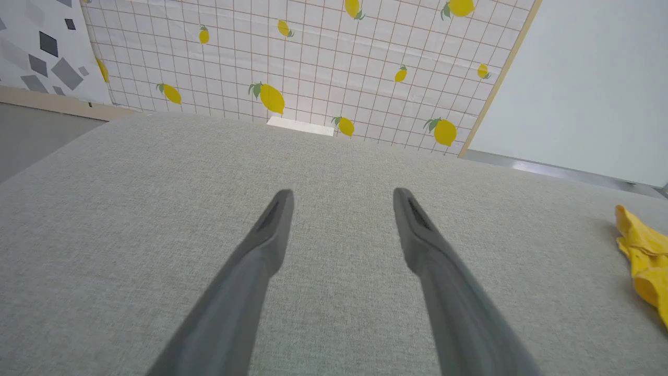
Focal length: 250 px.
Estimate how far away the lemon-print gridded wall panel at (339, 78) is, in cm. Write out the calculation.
Actual span ≈ 123.6 cm
Edges: (109, 78), (502, 78)
Span in the image = 502 - 109 = 393 px
Depth = focal length · actual span / span in the image = 250 · 123.6 / 393 = 78.6 cm
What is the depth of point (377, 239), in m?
0.20
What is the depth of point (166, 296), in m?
0.15
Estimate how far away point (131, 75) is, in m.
0.79
